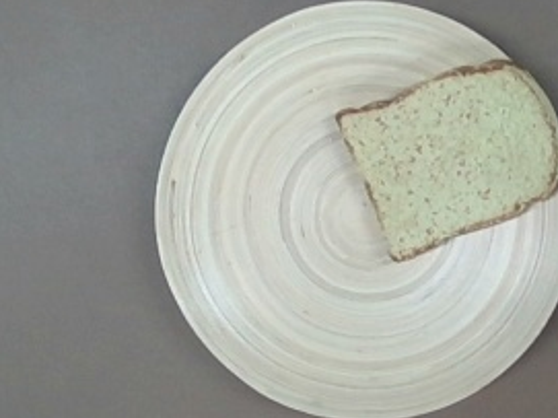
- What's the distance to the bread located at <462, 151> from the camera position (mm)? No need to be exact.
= 556
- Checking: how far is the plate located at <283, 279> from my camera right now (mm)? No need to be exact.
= 605
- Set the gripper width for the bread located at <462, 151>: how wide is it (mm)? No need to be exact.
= 141
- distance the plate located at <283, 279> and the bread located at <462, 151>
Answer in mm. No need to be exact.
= 166
